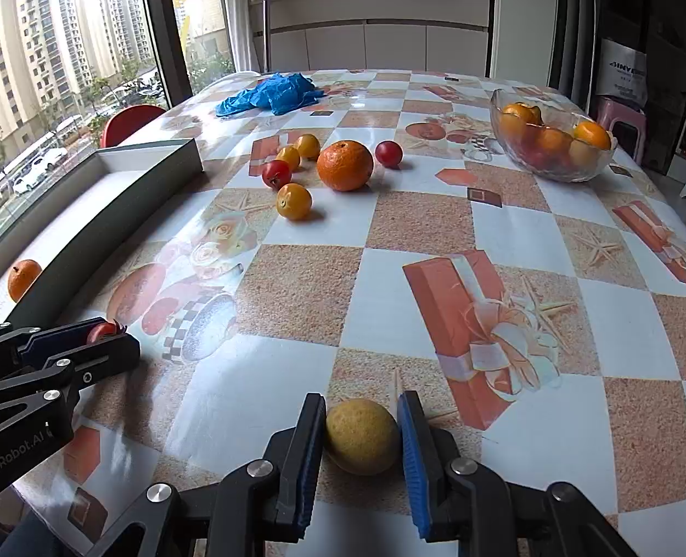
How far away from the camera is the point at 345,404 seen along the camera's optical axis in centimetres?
10.7

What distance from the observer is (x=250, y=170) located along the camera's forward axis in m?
0.281

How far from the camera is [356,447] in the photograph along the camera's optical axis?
0.096 m

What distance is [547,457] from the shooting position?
0.329 feet

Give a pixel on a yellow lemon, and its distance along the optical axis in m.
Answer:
(363, 435), 0.097 m

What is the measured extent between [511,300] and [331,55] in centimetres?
171.1

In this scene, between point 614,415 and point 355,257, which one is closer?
point 614,415

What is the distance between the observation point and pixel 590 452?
97 mm

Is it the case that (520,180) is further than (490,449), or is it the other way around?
(520,180)

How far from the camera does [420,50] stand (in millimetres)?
1319

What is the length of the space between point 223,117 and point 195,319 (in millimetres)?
391

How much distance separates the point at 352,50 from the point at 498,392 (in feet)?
5.678

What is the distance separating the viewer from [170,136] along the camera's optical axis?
1.374 ft

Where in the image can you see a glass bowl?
(555, 135)

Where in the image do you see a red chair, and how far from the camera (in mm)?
[129, 122], 862 mm

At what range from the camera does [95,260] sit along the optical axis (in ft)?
0.685

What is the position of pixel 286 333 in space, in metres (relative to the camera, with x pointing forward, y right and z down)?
(0.154, -0.027, 0.025)

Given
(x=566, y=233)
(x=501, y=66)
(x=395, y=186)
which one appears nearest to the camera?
(x=566, y=233)

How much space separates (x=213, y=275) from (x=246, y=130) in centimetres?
25.6

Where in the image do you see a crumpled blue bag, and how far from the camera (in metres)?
[272, 93], 0.398 metres

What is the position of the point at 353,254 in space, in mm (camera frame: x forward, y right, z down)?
(189, 6, -14)
